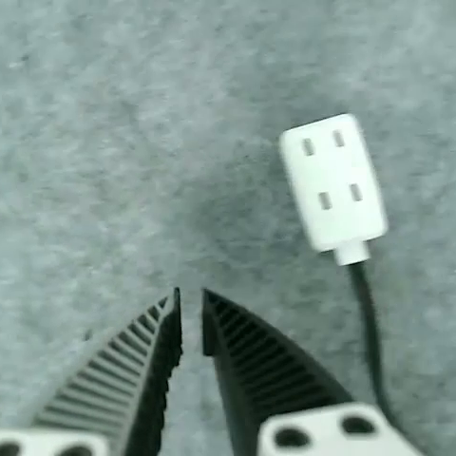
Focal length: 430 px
the outlet block - width	29 mm
the outlet block real-world length	43 mm
